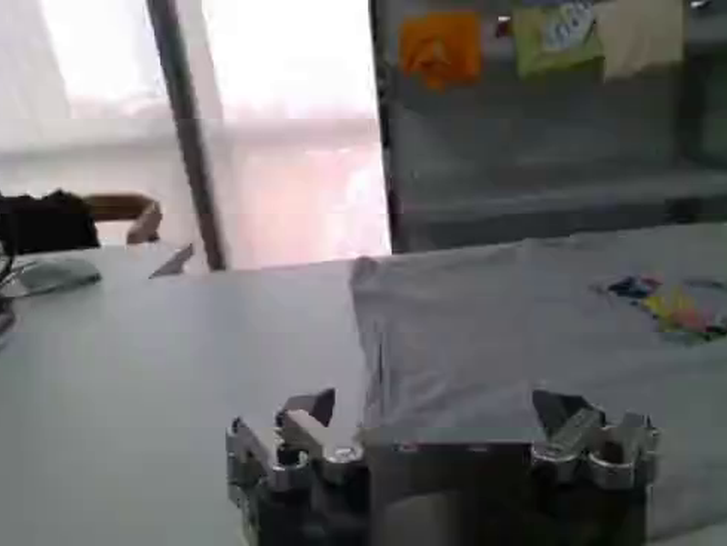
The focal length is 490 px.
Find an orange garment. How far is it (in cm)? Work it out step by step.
Position in the image: (441, 55)
Opposite edges: (399, 51), (479, 51)
Span in the image = 479 - 399 = 80 px
Physical span ≈ 17.6 cm
Depth = focal length * physical span / span in the image = 490 * 17.6 / 80 = 107.8 cm
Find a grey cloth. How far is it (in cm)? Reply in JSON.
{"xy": [487, 322], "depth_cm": 47.7}
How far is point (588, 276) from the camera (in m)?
0.557
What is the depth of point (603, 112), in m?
1.499
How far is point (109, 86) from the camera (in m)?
1.677
